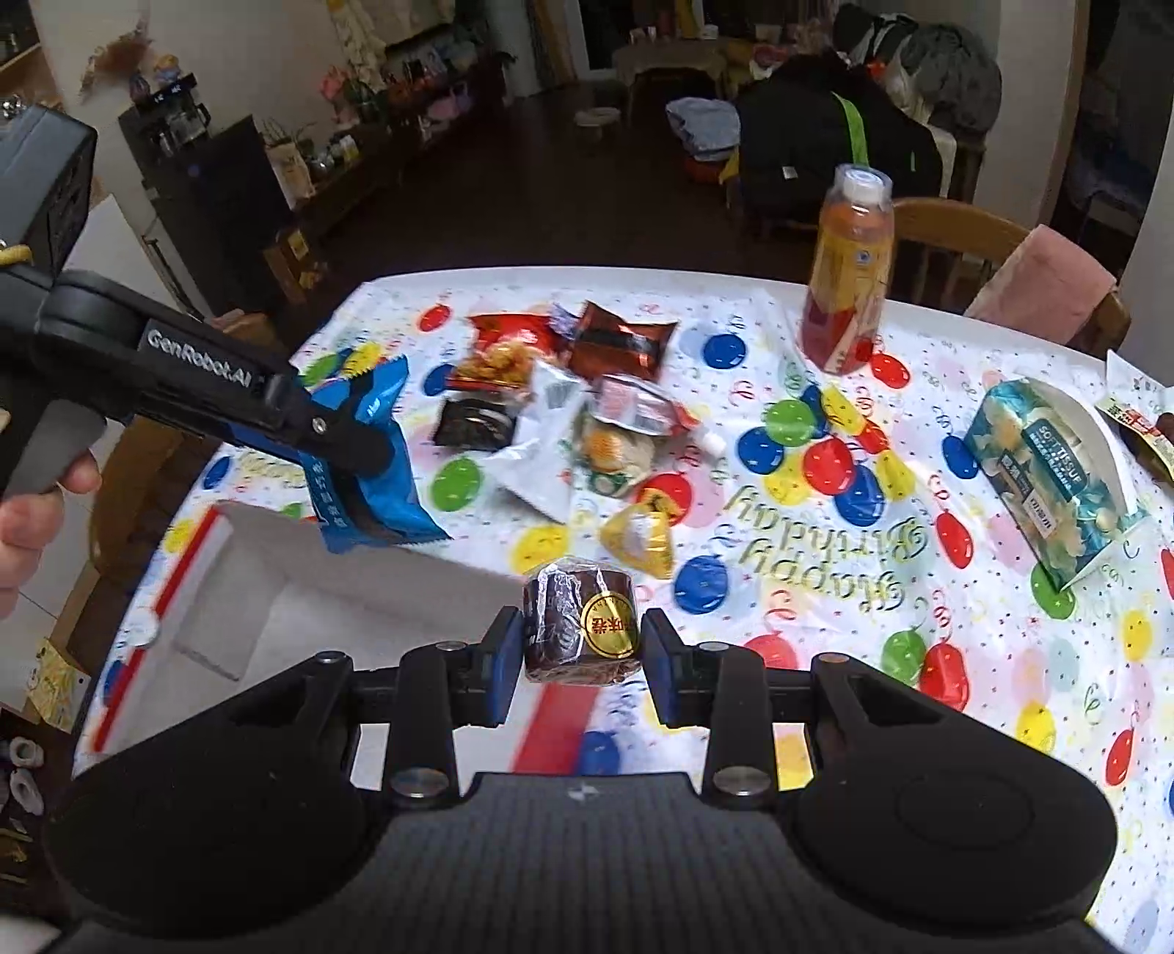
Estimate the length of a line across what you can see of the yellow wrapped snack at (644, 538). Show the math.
True span ≈ 5.2 cm
Edge pixels: (607, 519), (674, 553)
Span in the image = sqrt((674 - 607)^2 + (553 - 519)^2) = 75 px
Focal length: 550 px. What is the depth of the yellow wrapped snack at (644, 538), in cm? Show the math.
Depth = focal length * true span / span in the image = 550 * 5.2 / 75 = 38.1 cm
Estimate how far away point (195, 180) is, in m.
1.508
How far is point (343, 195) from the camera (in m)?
2.371
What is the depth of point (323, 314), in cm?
204.0
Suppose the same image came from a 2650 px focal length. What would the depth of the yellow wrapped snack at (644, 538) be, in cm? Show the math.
Depth = focal length * true span / span in the image = 2650 * 5.2 / 75 = 183.7 cm
